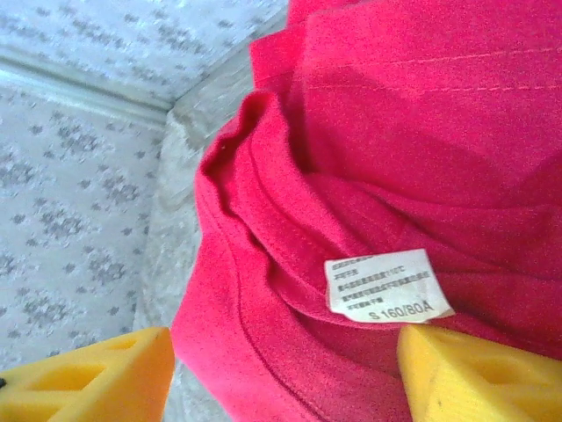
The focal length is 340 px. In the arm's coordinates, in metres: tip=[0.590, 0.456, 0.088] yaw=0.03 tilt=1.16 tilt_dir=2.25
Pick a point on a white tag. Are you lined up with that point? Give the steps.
White tag: pixel (387, 286)
Going straight down, the gripper lands at: (336, 340)
Gap right in the image ≈ 0.024 m
Gap up in the image ≈ 0.012 m
Image right, in the arm's axes = (cos(yaw), sin(yaw)) = (cos(0.03), sin(0.03)) = (1.000, 0.030)
Image up, in the arm's axes = (-sin(yaw), cos(yaw)) = (-0.030, 1.000)
Move = gap right × image right + gap up × image up = 0.024 × (1.000, 0.030) + 0.012 × (-0.030, 1.000) = (0.024, 0.013) m
Target = tip + move = (0.590, 0.456) + (0.024, 0.013) = (0.614, 0.469) m
Length of the move = √(0.024² + 0.013²) = 0.027 m
Lined up (within 0.02 m)? 0.027 ≥ 0.02, so no
